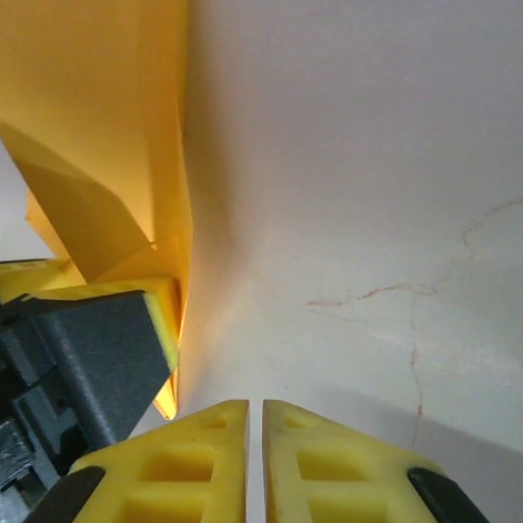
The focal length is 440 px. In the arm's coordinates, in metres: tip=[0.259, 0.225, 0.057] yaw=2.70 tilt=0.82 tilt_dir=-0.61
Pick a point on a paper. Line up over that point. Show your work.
Paper: pixel (76, 78)
Going straight down, the gripper lands at: (374, 345)
Gap right in the picture: about -0.118 m
Gap up in the picture: about 0.074 m
Picture right, in the arm's axes = (cos(yaw), sin(yaw)) = (cos(2.70), sin(2.70)) = (-0.904, 0.427)
Picture up, in the arm's axes = (-sin(yaw), cos(yaw)) = (-0.427, -0.904)
Move = gap right * picture right + gap up * picture up = -0.118 * (-0.904, 0.427) + 0.074 * (-0.427, -0.904) = (0.075, -0.117) m
New position = tip + move = (0.259, 0.225) + (0.075, -0.117) = (0.334, 0.108) m
Length of the move = sqrt(0.075^2 + (-0.117)^2) = 0.139 m
Lined up to begin with (within 0.02 m)? 0.139 >= 0.02, so no
